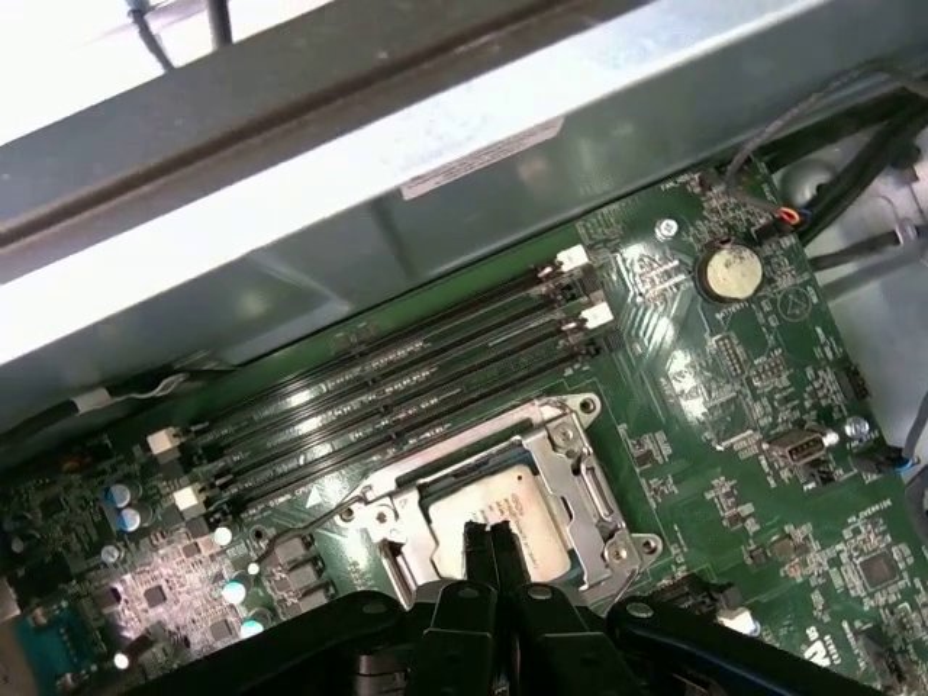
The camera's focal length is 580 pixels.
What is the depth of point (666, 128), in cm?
13.9
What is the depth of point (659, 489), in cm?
21.0
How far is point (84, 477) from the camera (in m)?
0.206
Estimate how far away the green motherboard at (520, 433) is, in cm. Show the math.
True span ≈ 28.5 cm
Edges: (103, 434), (879, 433)
Apparent span = √((879 − 103)² + (434 − 433)²) = 776 px
Depth = focal length × true span / apparent span = 580 × 28.5 / 776 = 21.3 cm
